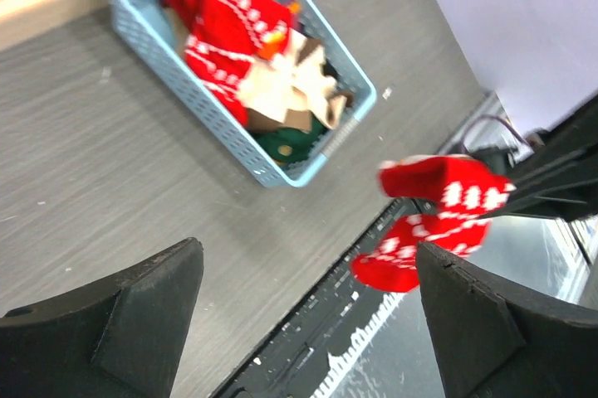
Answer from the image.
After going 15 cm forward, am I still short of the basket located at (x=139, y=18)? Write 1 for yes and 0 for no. 1
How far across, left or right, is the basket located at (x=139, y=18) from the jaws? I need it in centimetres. left 17.4 cm
